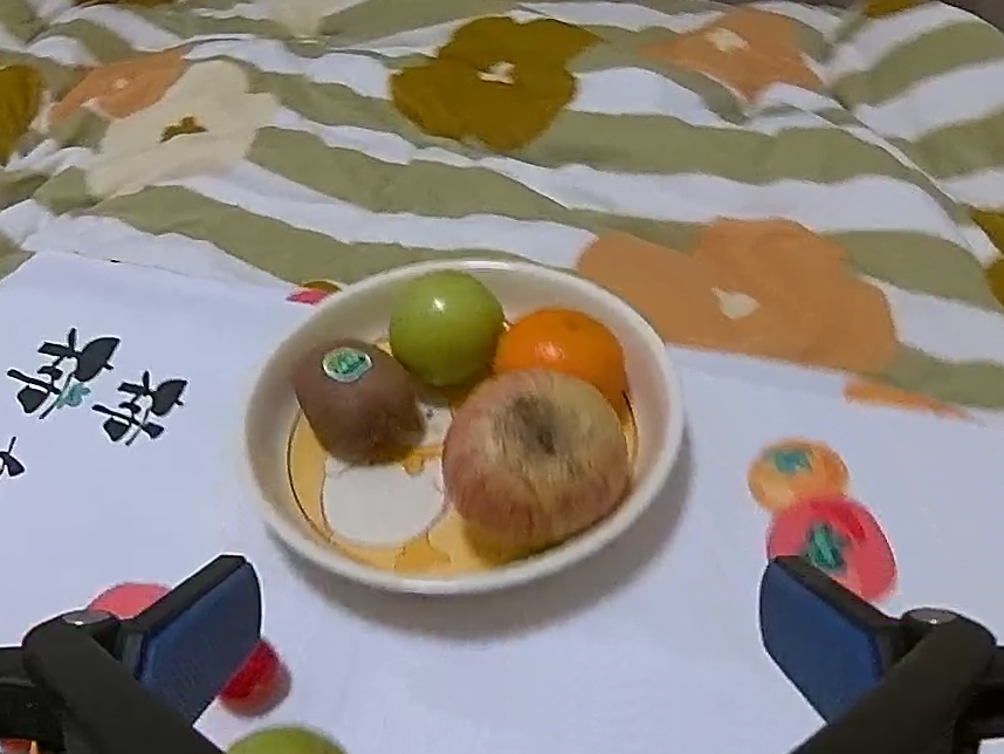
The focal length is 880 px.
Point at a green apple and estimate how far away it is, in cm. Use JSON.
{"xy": [447, 320], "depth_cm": 40.7}
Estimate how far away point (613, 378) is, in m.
0.389
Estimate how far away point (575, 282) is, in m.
0.441
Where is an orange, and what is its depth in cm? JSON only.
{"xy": [558, 341], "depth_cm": 39.0}
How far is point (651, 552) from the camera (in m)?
0.362
